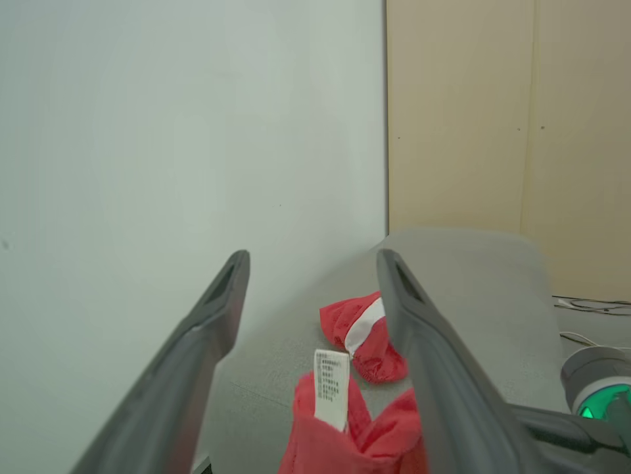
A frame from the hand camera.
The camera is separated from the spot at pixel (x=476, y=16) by 1.063 metres.
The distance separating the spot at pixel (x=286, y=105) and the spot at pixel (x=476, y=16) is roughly 0.745 metres.
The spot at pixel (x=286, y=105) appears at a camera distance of 0.848 metres.
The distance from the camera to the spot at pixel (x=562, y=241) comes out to 1.209 metres.
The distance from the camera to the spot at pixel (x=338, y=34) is 1.072 metres.
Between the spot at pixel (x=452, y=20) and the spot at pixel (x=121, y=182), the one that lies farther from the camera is the spot at pixel (x=452, y=20).
